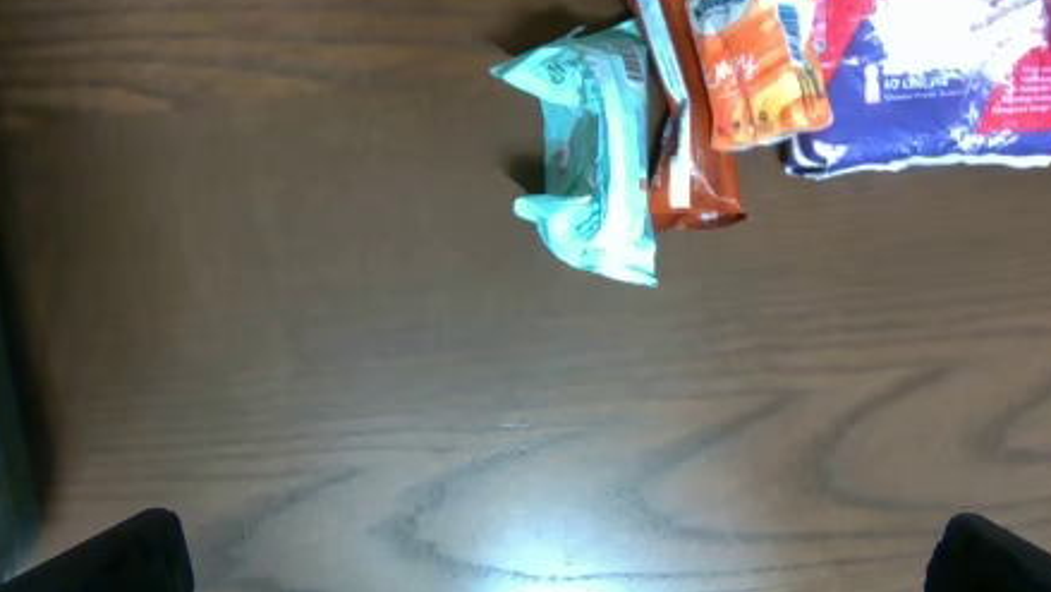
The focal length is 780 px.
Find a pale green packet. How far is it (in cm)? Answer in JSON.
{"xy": [582, 73], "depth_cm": 33.3}
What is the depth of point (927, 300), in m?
0.400
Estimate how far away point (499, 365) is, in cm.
37.9
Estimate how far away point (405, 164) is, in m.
0.373
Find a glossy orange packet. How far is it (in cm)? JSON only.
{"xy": [752, 13], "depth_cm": 32.4}
